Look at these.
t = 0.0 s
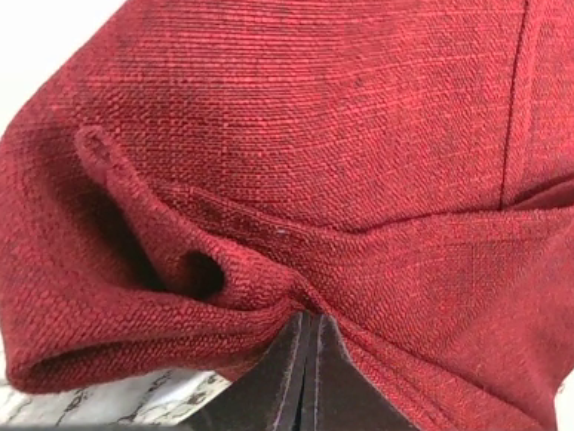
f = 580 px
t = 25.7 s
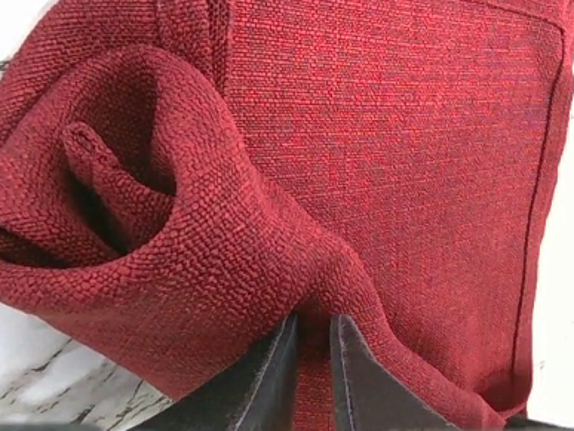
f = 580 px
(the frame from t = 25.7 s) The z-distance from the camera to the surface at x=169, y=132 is 11.7 cm.
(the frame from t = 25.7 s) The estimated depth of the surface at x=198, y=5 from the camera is 12.2 cm.
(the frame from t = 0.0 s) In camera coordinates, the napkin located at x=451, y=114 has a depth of 15.9 cm.
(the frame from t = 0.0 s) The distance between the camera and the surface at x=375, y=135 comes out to 14.6 cm.
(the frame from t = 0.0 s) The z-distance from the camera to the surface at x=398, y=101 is 14.8 cm.
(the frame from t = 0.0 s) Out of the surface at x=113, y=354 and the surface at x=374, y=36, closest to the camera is the surface at x=113, y=354.
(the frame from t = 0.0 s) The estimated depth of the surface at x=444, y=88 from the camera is 15.5 cm.
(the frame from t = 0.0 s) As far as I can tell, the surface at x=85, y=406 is 13.2 cm from the camera.
